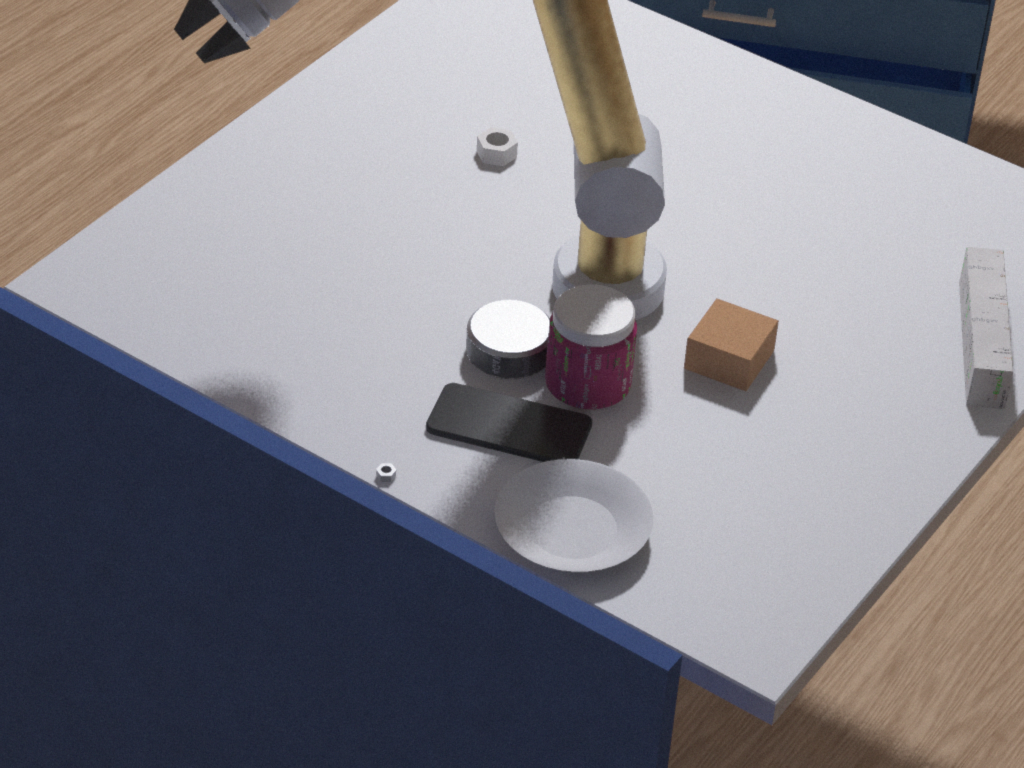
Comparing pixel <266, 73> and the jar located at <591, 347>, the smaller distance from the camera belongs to the jar located at <591, 347>.
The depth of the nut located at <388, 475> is 2.42 metres.
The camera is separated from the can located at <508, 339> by 2.53 metres.
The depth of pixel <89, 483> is 2.27 metres.
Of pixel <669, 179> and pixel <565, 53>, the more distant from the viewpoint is pixel <669, 179>.
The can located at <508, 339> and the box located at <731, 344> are 0.22 metres apart.
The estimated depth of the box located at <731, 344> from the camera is 2.53 metres.
